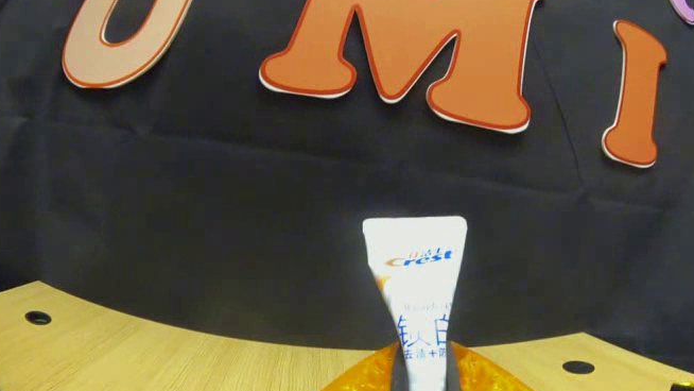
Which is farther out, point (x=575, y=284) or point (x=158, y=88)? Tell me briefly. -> That would be point (x=575, y=284).
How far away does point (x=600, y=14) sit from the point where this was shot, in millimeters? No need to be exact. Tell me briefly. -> 426 millimetres or so.
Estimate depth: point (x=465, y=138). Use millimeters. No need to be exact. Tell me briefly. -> I'd estimate 462 millimetres.
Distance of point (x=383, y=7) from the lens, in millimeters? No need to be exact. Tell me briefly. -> It's 401 millimetres away.
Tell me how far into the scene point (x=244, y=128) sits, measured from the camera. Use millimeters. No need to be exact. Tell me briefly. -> It's roughly 428 millimetres from the lens.
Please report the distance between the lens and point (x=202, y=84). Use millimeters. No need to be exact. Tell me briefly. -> It's roughly 410 millimetres from the lens.
